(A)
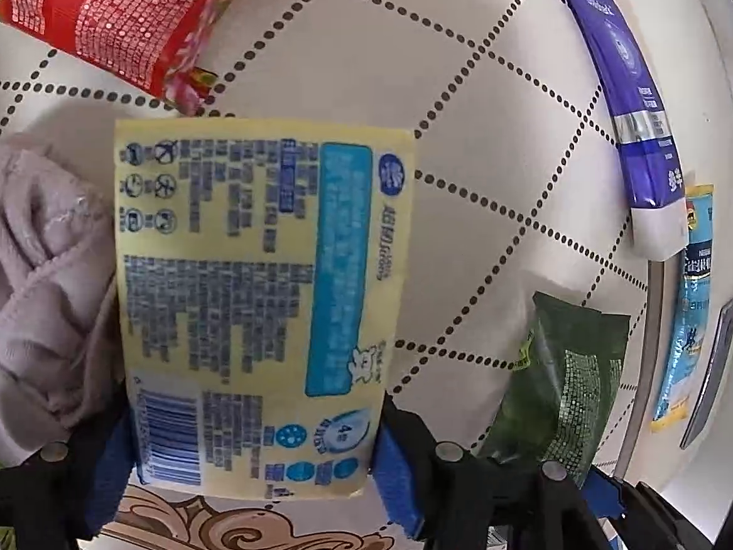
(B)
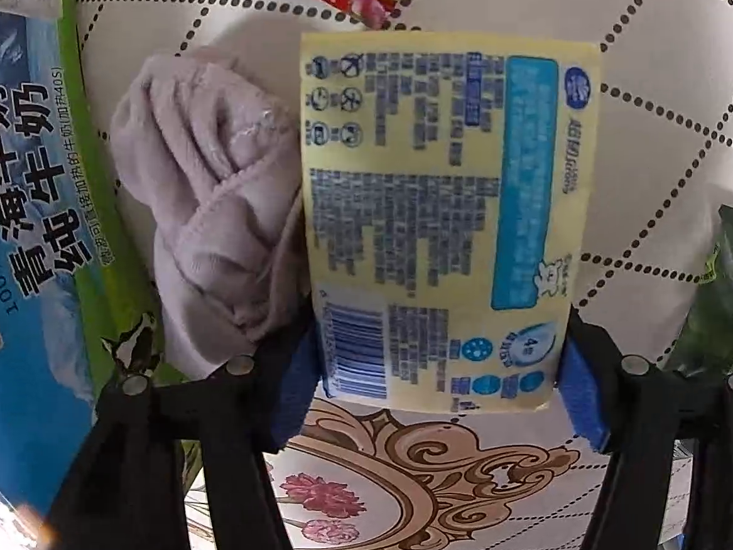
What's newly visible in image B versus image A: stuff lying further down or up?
Down.
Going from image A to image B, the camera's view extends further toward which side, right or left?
Left.
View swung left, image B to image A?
No.
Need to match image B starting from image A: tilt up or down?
Down.
